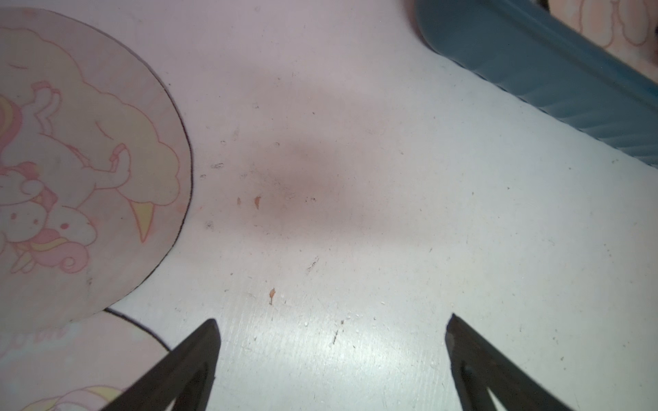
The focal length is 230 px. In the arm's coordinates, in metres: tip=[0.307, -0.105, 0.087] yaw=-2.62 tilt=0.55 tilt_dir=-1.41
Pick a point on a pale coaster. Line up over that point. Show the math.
Pale coaster: at (97, 163)
Spot straight below the gripper: (308, 280)
Error right in the image ≈ -0.134 m
Error up in the image ≈ 0.076 m
Image right, in the arm's axes = (cos(yaw), sin(yaw)) = (cos(-2.62), sin(-2.62)) = (-0.867, -0.498)
Image up, in the arm's axes = (-sin(yaw), cos(yaw)) = (0.498, -0.867)
Move = error right × image right + error up × image up = -0.134 × (-0.867, -0.498) + 0.076 × (0.498, -0.867) = (0.154, 0.001) m
Target = tip + move = (0.307, -0.105) + (0.154, 0.001) = (0.461, -0.104) m
Distance to move = √(0.154² + 0.001²) = 0.154 m
Lined up to begin with (within 0.02 m)? 0.154 ≥ 0.02, so no
